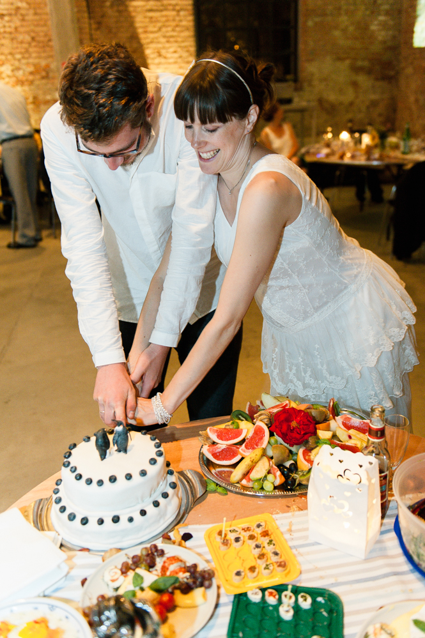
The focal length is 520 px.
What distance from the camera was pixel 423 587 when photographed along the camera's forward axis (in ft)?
3.31

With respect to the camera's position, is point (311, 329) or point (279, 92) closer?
point (311, 329)

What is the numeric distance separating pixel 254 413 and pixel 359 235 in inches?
233

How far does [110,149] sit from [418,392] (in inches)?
108

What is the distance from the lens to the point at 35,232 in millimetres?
7348

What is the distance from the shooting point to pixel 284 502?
123 centimetres

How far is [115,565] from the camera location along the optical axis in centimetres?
102

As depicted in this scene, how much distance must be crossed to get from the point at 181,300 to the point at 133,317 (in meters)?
0.40

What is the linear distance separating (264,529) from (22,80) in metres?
10.7

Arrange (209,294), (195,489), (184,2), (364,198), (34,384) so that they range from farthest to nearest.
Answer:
(184,2) → (364,198) → (34,384) → (209,294) → (195,489)

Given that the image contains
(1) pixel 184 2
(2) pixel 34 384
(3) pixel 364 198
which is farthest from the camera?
(1) pixel 184 2

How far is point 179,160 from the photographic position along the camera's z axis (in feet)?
5.65

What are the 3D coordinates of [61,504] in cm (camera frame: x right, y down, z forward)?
(-34, 42, 116)

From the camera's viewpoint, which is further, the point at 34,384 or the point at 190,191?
the point at 34,384

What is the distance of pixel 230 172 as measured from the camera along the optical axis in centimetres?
162

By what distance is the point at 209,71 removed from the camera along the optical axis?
142 centimetres

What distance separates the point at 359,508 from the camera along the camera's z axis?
40.9 inches

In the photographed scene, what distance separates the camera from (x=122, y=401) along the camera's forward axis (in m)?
1.51

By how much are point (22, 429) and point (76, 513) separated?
240cm

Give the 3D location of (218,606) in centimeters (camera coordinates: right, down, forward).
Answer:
(1, 54, 97)

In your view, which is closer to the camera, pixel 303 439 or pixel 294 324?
pixel 303 439

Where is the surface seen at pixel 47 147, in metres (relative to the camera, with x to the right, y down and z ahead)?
(-0.55, -0.57, 1.72)

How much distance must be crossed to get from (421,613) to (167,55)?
11.5 m
